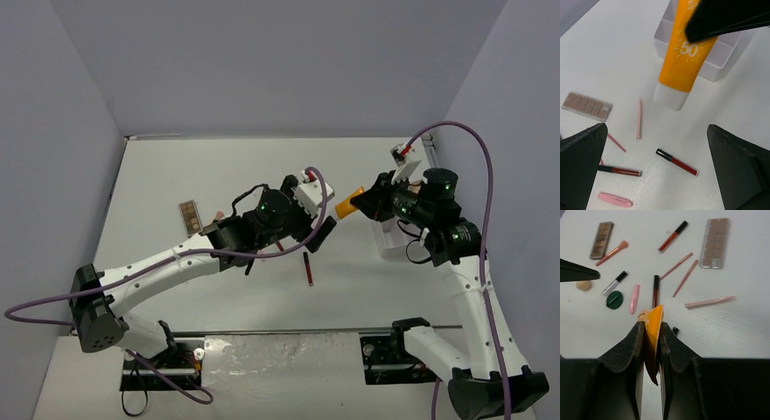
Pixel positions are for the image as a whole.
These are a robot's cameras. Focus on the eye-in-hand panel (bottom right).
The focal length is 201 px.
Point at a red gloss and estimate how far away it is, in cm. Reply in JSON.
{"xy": [673, 236], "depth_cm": 51.8}
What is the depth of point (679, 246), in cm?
51.1
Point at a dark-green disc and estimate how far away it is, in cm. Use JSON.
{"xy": [614, 299], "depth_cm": 52.9}
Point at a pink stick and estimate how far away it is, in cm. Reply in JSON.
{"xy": [634, 298], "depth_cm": 51.1}
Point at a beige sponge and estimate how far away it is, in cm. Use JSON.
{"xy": [584, 284], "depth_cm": 57.0}
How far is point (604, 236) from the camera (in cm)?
62.4
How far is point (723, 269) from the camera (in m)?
0.446
